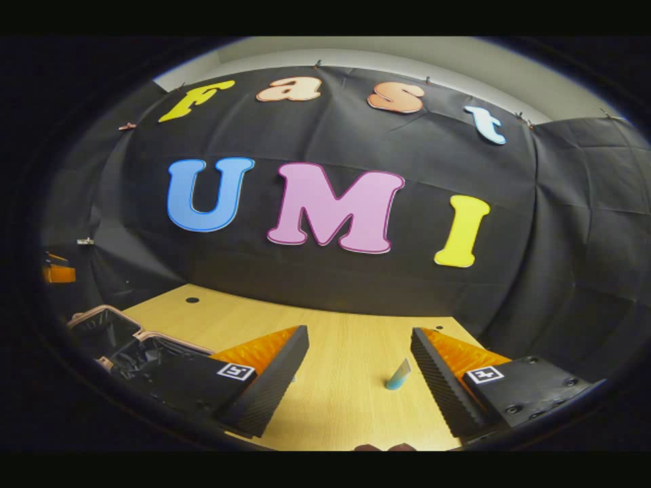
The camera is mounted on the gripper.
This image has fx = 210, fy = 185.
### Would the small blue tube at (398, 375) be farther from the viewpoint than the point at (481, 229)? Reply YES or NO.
NO.

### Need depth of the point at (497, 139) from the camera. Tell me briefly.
The camera is 484 millimeters from the point at (497, 139).

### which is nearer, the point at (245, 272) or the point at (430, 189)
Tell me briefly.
The point at (430, 189) is in front.

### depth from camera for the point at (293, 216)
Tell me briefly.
Roughly 612 millimeters from the viewpoint.

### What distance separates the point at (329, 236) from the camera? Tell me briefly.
Depth: 622 millimeters.

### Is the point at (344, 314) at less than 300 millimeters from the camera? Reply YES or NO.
NO.

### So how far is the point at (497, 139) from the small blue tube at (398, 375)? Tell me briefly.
approx 1015 millimeters

